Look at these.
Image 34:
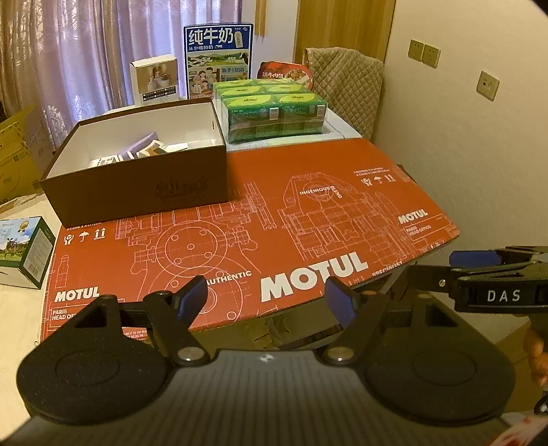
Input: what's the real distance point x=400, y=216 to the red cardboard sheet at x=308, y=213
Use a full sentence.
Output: The segment joining point x=400, y=216 and the red cardboard sheet at x=308, y=213 has a length of 7.6 inches.
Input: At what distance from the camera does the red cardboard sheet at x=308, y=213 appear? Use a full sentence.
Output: As far as I can tell, the red cardboard sheet at x=308, y=213 is 18.1 inches from the camera.
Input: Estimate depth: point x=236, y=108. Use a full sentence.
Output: Point x=236, y=108 appears at a camera distance of 22.0 inches.
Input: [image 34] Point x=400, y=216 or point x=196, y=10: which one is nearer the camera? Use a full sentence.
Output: Depth-wise, of point x=400, y=216 and point x=196, y=10, the nearer is point x=400, y=216.
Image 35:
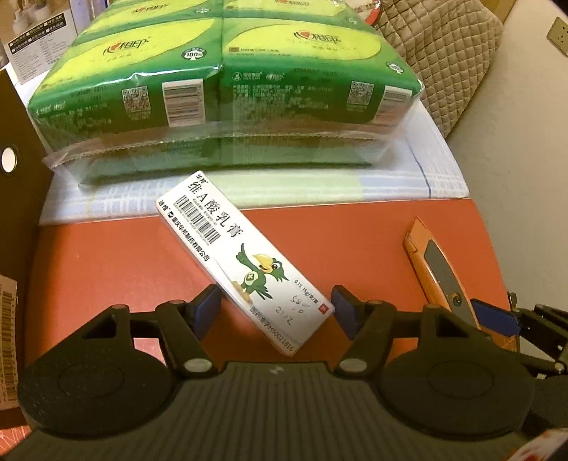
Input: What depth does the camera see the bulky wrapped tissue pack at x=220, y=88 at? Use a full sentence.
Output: The bulky wrapped tissue pack at x=220, y=88 is at a depth of 5.1 inches.
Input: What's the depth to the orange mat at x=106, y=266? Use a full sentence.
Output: The camera sees the orange mat at x=106, y=266 at a depth of 6.4 inches.
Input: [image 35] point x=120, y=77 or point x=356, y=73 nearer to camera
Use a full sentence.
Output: In the depth comparison of point x=120, y=77 and point x=356, y=73, the closer one is point x=120, y=77.
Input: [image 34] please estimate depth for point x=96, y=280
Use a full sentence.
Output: The camera sees point x=96, y=280 at a depth of 12.8 inches.
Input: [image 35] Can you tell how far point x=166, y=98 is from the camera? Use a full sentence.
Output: The distance between the lens and point x=166, y=98 is 5.0 inches.
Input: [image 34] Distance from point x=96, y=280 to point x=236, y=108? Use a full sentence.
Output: The estimated distance from point x=96, y=280 to point x=236, y=108 is 18.4 inches.
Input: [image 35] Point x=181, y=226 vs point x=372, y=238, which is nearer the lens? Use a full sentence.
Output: In the depth comparison of point x=181, y=226 and point x=372, y=238, the closer one is point x=181, y=226.
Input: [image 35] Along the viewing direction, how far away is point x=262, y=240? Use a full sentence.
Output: Point x=262, y=240 appears at a camera distance of 6.3 inches.
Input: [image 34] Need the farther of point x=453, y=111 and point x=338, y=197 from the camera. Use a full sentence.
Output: Measured from the camera, the farther of point x=453, y=111 and point x=338, y=197 is point x=453, y=111.
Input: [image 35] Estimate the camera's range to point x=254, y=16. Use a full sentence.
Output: The distance between the lens and point x=254, y=16 is 6.1 inches.
